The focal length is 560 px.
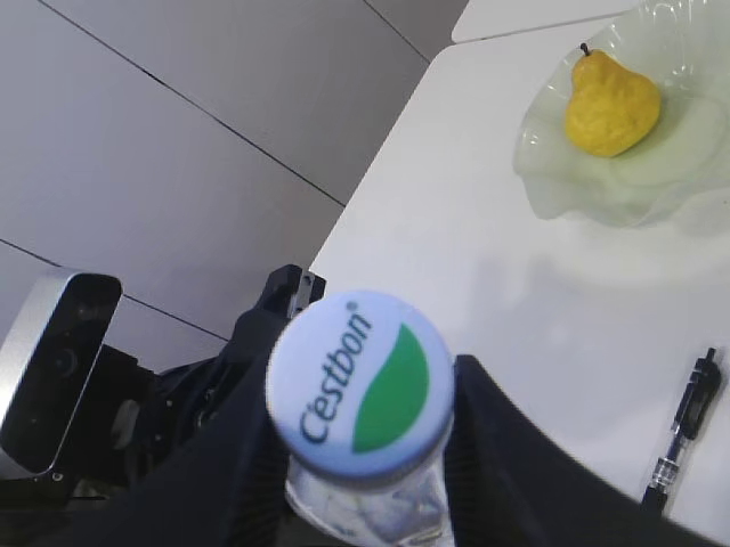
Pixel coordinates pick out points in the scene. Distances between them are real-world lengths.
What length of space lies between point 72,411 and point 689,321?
0.372m

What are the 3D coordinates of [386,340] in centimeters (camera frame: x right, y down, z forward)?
(0.3, 1.5, 9.7)

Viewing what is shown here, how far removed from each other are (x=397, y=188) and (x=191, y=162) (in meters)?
0.622

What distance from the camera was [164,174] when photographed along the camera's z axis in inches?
46.62

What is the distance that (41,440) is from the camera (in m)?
0.217

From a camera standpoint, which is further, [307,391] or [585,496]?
[307,391]

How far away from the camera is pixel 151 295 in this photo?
48.99 inches

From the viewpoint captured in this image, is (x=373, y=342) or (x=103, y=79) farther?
(x=103, y=79)

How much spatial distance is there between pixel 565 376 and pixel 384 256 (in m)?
0.309

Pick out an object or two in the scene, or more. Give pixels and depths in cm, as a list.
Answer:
- cap (364, 383): 9.3 cm
- plate (570, 189): 48.0 cm
- pear (611, 108): 45.6 cm

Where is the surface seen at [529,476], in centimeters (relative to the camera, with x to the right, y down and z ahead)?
(2.1, 2.9, 7.3)

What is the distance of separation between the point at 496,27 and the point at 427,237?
32.7 centimetres

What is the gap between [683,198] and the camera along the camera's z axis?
429 mm

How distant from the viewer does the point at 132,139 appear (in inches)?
44.76

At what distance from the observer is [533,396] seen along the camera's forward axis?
44.5 cm

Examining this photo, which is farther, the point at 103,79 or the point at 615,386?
the point at 103,79

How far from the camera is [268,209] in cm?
131.2

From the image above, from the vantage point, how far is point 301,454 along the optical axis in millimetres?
88
